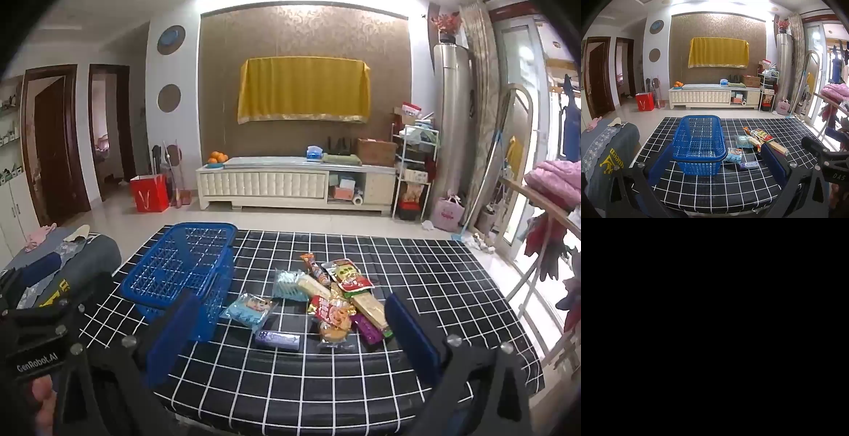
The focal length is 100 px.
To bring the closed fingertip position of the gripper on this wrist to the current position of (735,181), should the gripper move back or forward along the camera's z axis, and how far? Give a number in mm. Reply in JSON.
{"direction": "forward", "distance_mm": 162}

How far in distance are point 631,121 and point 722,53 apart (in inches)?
80.21

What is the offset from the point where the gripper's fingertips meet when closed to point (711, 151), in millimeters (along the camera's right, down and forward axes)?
(-21, 138, 301)

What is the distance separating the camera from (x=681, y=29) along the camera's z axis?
1.45 m

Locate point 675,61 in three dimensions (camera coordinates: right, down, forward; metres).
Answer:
(-0.808, -1.013, 1.743)

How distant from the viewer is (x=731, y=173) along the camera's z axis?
0.33m

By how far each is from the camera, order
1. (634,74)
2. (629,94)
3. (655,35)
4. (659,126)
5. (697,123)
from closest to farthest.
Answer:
(697,123), (659,126), (655,35), (634,74), (629,94)

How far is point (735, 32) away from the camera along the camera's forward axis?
152.2 centimetres

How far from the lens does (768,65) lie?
165.3 cm

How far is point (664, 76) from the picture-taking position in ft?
5.97

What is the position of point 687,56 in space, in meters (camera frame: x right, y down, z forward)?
(-0.552, -1.073, 1.714)

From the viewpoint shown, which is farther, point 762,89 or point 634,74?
point 634,74

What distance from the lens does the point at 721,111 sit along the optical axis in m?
1.75

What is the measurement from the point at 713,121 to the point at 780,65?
74.11 inches

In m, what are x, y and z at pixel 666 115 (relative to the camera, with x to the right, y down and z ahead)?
(-0.843, 0.056, 1.577)

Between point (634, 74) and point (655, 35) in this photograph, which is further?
point (634, 74)

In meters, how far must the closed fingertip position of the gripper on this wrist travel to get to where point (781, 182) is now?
0.09

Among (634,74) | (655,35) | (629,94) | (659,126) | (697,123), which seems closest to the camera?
(697,123)

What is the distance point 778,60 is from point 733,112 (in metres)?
1.40

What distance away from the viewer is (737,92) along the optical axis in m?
1.80

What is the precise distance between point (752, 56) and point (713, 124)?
1.86 metres

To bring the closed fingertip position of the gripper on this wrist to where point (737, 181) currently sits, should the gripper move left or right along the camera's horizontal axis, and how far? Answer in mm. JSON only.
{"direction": "right", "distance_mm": 73}

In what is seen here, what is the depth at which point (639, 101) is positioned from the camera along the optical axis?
5.153 ft

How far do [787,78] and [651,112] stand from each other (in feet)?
8.85

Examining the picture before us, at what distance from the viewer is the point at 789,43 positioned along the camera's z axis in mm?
1273

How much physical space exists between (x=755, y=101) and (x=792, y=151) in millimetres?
1534

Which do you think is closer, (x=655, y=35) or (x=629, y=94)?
(x=655, y=35)
